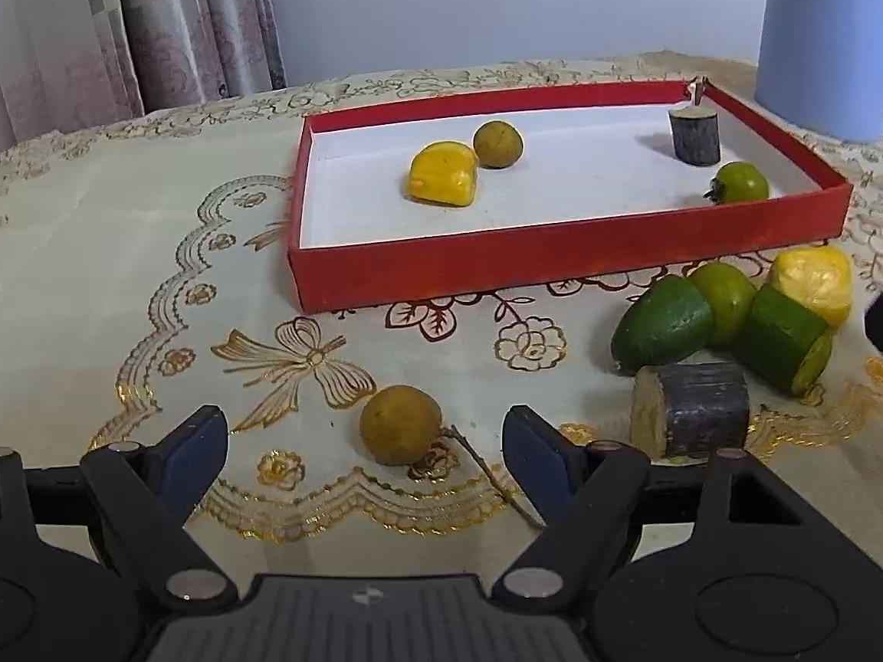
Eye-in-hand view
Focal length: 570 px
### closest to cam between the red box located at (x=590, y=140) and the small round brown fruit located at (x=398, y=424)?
The small round brown fruit.

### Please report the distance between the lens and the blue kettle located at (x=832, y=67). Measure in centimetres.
35.2 centimetres.

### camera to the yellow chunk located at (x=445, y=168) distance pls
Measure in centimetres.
31.8 centimetres.

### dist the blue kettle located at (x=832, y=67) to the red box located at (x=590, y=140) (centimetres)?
26.5 centimetres.

